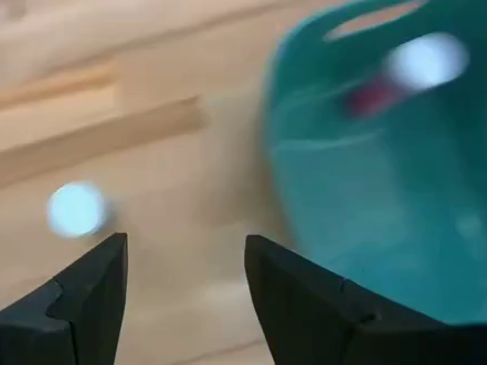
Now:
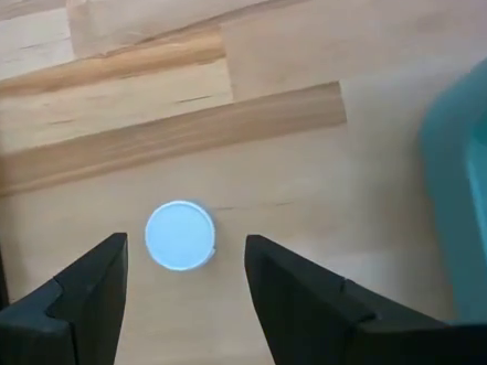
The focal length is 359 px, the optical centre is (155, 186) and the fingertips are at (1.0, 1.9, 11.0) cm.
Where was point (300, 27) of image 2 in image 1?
[167, 58]
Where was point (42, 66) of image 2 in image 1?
out of view
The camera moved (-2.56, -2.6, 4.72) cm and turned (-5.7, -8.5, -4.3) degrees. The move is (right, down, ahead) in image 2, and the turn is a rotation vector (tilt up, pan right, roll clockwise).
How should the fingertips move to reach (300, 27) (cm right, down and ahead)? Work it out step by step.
In image 1: (167, 58)
Lens distortion: small
Without the rotation = (167, 58) rotated by (5.7, 8.5, 4.3) degrees = (234, 17)
Parallax in x = 234 - 300 = -66 px
Pixels from centre = 234 - 155 = 79 px
Depth = (focal length * move right - pixels from centre * move ahead) / parallax = (359 * (-2.56) - 79 * 4.72) / (-66) = (-919.04 - 372.88) / (-66) = -1291.92 / (-66) = 19.6 cm
Right of the camera ≈ 8.0 cm
Down from the camera ≈ -8.8 cm
Offset = (right, down, depth) - fingertips = (8.0, -8.8, 19.6) - (1.0, 1.9, 11.0) = (7.0, -10.7, 8.6) cm
Is that point where the fingertips would close? no
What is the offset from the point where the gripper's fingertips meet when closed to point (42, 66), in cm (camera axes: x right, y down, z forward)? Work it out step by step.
In image 1: out of view, so can't triangulate
Estimated depth ≈ 21.0 cm
Right of the camera = (x - centre x) * depth / focal length = (42 - 155) * 21.0 / 359 = -6.6 cm
Down from the camera = (y - centre y) * depth / focal length = (66 - 186) * 21.0 / 359 = -7.0 cm
Offset = (right, down, depth) - fingertips = (-6.6, -7.0, 21.0) - (1.0, 1.9, 11.0) = (-7.6, -8.9, 10.0) cm
Is that point where the fingertips would close? no
